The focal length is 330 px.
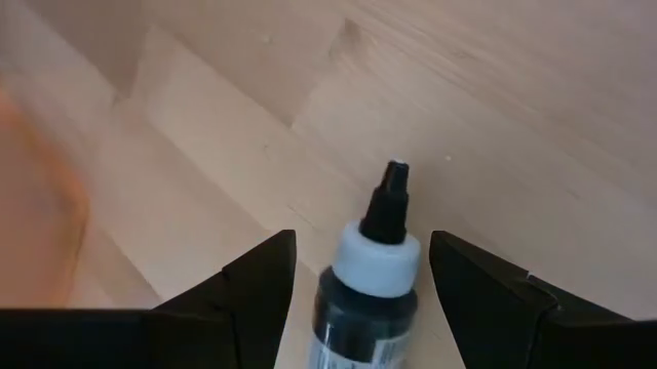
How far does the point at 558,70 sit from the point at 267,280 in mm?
99

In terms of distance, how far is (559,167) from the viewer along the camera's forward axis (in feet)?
0.324

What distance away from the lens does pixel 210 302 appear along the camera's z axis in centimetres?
6.0

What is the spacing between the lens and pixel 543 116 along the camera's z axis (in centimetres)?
9.9

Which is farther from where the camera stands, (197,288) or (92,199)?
(92,199)

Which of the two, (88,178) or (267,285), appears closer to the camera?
(267,285)

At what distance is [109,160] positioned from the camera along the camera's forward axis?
21.1 centimetres

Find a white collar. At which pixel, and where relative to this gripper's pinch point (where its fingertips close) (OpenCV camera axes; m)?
[372, 272], offset (0.003, 0.007, -0.006)

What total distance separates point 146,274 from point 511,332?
21.4 centimetres

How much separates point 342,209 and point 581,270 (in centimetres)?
8.2

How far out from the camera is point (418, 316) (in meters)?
0.128

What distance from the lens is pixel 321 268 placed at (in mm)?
146

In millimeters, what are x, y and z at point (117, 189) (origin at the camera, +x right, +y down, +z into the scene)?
(-138, 1, 212)

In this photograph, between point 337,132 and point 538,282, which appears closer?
point 538,282

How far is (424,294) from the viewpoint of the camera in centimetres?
12.5

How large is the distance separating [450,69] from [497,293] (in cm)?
7.3

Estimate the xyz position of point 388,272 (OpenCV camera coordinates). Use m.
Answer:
(0.018, 0.026, 0.104)

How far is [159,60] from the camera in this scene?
0.174 m
